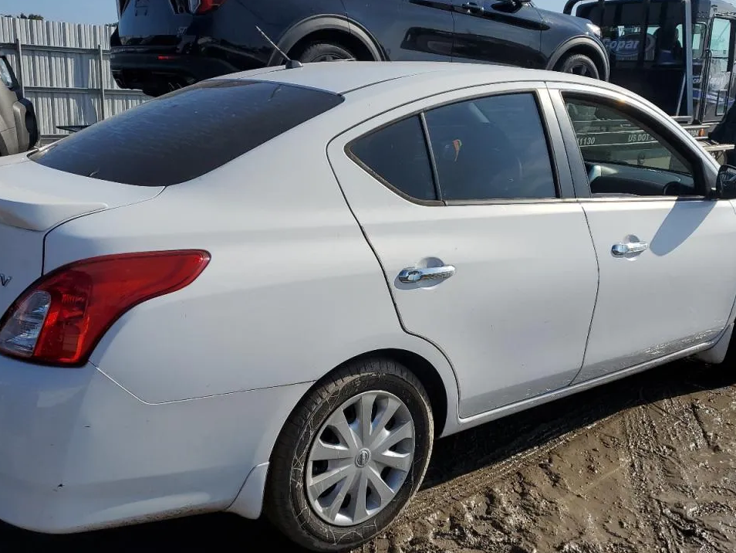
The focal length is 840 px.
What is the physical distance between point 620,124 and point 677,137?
0.88 metres

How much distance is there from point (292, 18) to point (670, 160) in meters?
3.39

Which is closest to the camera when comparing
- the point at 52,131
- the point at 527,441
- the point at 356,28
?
the point at 527,441

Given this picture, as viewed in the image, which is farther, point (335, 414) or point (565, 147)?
point (565, 147)

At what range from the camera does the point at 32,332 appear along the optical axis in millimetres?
2235

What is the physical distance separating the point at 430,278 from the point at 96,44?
15182mm

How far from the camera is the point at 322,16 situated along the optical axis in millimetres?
6695

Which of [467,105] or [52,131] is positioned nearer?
[467,105]

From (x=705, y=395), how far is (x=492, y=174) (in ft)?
6.79

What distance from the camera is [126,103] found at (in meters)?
16.8

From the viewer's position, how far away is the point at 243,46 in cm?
636

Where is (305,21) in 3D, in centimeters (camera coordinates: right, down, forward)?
(-49, -198, 658)

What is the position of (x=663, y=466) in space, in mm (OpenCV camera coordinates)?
(1272, 820, 3587)

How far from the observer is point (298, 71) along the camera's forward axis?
351 cm

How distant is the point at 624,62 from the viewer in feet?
37.4

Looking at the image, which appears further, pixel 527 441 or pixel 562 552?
pixel 527 441

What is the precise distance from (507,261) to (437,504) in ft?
3.17

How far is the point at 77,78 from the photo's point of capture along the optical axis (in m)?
16.0

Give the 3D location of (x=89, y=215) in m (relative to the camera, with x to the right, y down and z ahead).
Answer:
(-0.76, -0.17, 2.32)

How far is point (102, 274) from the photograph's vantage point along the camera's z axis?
87.5 inches

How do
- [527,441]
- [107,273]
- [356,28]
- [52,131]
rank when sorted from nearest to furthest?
[107,273]
[527,441]
[356,28]
[52,131]

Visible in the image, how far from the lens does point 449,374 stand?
9.66 feet

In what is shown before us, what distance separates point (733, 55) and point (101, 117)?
1118 cm
